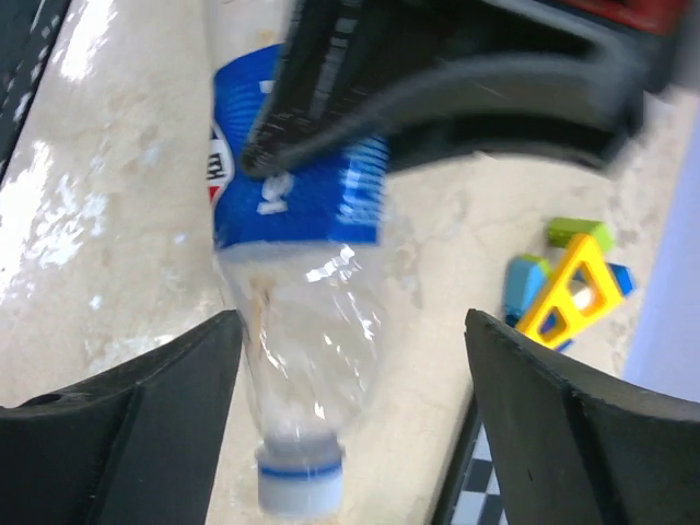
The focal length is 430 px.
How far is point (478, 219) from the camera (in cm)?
44.2
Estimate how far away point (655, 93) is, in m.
0.096
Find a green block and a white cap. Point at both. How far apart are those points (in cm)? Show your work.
Green block: pixel (562, 229), depth: about 46.5 cm
White cap: pixel (298, 494), depth: about 14.0 cm
Difference across the image: about 26.9 cm
Depth difference = 46.5 - 14.0 = 32.5 cm
Distance = sqrt(difference across the image^2 + depth difference^2) = sqrt(26.9^2 + 32.5^2) = 42.2 cm
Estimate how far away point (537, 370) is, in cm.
9.2
